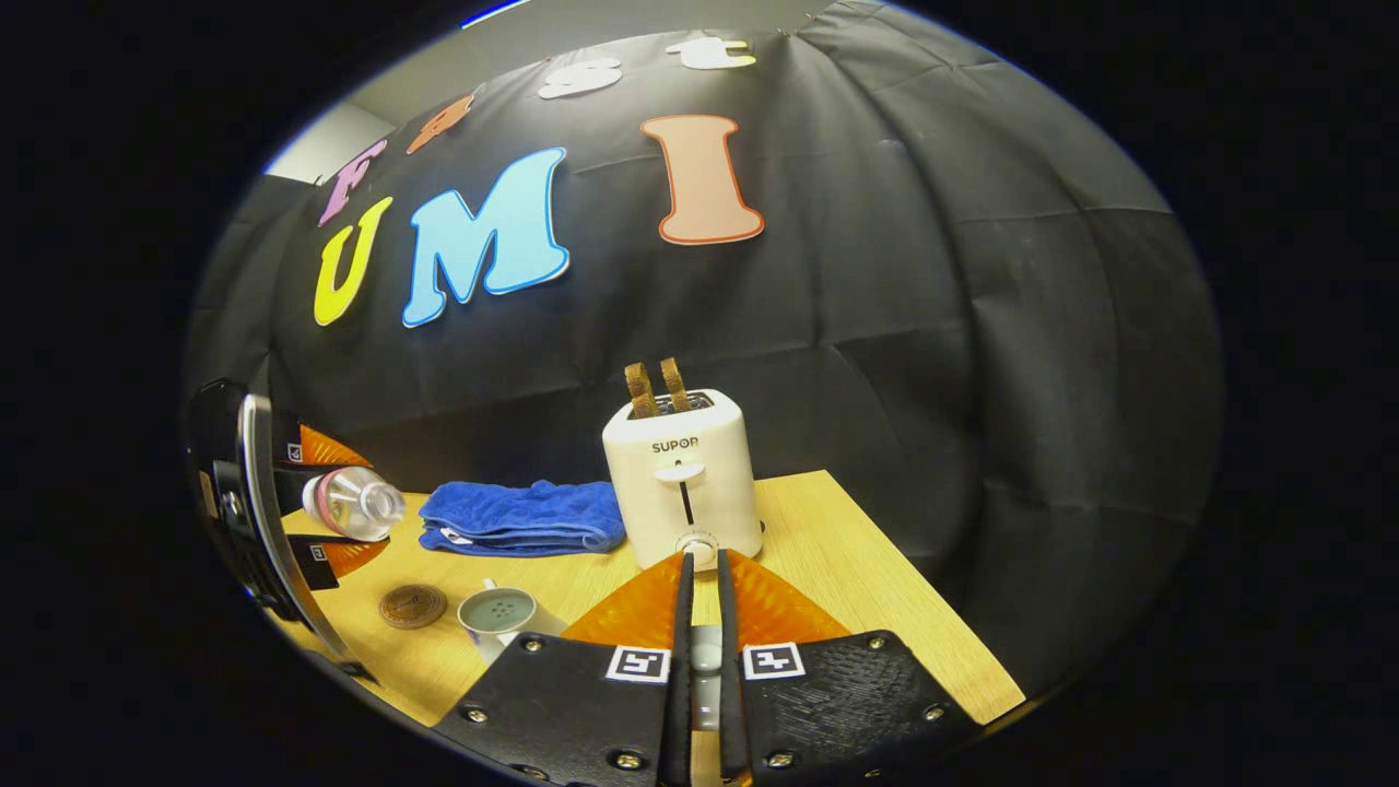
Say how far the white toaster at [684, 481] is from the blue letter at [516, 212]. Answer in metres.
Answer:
0.533 m.
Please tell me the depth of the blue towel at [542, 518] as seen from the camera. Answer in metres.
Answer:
0.368 m.
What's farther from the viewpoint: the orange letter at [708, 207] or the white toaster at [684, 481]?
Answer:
The orange letter.
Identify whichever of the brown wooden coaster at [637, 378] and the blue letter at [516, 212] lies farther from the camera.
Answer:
The blue letter.
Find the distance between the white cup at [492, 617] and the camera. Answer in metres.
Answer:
0.159 m.
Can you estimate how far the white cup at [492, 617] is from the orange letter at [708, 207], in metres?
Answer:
0.601 m.
